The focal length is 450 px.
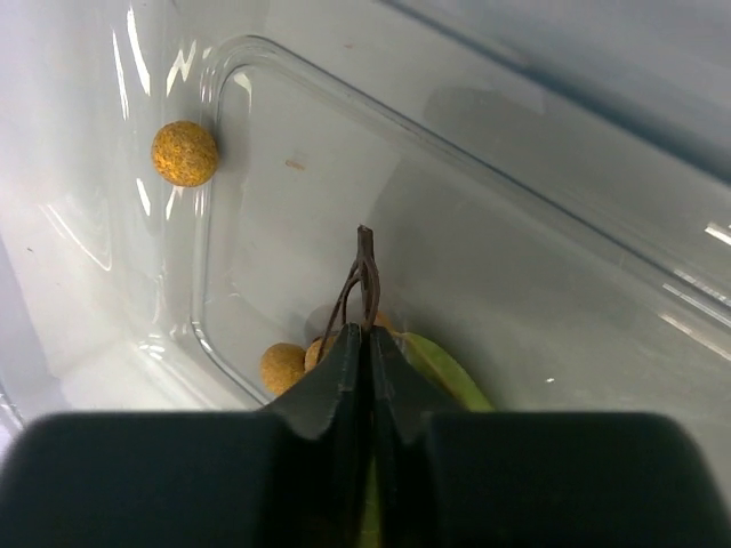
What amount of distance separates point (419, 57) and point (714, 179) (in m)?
0.076

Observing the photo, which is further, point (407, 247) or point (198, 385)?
point (198, 385)

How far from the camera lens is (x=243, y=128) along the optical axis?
16.5cm

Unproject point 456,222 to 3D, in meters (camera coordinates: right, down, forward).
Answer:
(0.026, -0.017, 0.136)

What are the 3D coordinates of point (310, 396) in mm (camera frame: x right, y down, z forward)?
(-12, 23, 88)

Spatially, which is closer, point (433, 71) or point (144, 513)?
point (144, 513)

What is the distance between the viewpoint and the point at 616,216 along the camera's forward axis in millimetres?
111

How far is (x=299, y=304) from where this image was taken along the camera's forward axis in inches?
7.71

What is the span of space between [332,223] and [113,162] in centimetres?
13.3

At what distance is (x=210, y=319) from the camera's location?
9.65 inches

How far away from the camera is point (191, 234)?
21.6 cm

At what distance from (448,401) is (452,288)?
0.065 meters

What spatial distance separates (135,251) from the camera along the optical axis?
24.7 cm

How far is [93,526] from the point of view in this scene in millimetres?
30

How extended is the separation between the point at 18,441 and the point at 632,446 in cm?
4.6

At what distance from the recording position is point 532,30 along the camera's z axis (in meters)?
0.101

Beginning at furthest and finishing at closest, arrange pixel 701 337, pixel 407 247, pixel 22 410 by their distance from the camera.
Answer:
pixel 22 410, pixel 407 247, pixel 701 337
